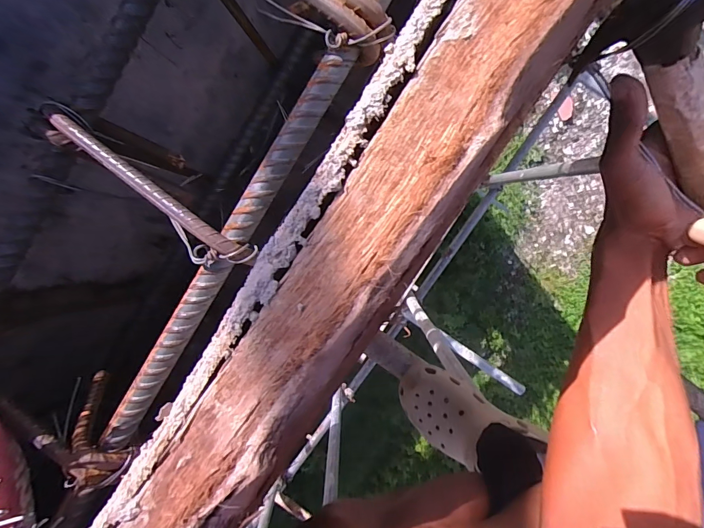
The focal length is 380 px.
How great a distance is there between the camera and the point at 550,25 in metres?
0.119

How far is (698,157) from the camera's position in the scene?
27.4 cm

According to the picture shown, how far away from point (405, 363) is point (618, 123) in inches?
16.72

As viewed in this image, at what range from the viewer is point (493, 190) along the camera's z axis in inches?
71.42

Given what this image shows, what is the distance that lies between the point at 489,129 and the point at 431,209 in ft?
0.105

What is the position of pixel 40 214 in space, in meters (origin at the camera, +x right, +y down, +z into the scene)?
(-0.274, -0.044, 0.330)

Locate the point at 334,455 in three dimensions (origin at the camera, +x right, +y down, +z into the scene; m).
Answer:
(-0.068, 0.760, 1.491)

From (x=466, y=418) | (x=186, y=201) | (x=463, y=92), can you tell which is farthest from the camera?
(x=466, y=418)

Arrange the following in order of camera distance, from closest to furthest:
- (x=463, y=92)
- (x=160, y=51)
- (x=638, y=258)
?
1. (x=463, y=92)
2. (x=638, y=258)
3. (x=160, y=51)

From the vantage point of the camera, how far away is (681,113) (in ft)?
0.846

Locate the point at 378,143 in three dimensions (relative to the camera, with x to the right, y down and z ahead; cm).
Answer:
(0.9, -4.1, 12.8)

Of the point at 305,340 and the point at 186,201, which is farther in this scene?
the point at 186,201

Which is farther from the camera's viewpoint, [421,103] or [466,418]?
[466,418]

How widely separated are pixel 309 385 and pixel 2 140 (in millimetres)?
301

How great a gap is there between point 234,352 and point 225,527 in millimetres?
76

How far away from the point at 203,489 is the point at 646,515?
0.888 ft

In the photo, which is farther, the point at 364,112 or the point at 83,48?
the point at 83,48

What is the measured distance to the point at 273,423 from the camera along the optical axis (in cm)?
13.8

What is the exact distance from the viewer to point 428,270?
5.986 ft

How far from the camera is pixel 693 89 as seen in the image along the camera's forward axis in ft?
0.804

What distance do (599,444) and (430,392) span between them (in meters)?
0.298

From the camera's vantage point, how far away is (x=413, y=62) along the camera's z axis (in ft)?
0.406

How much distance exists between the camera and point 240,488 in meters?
0.142
